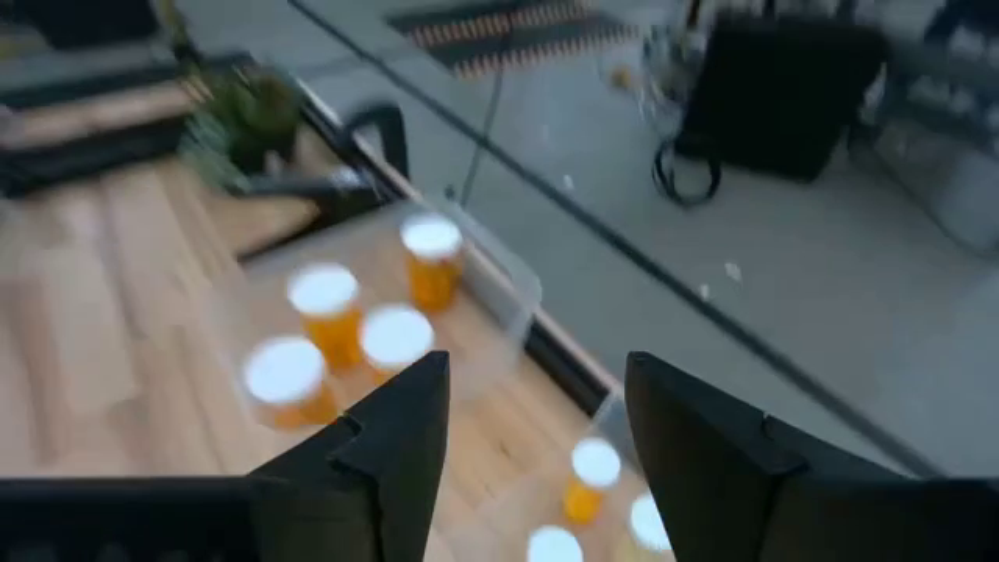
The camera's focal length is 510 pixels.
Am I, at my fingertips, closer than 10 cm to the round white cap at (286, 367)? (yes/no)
No.
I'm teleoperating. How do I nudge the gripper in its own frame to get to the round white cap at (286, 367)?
Left: 13.9 cm, down: 9.7 cm, forward: 17.0 cm.
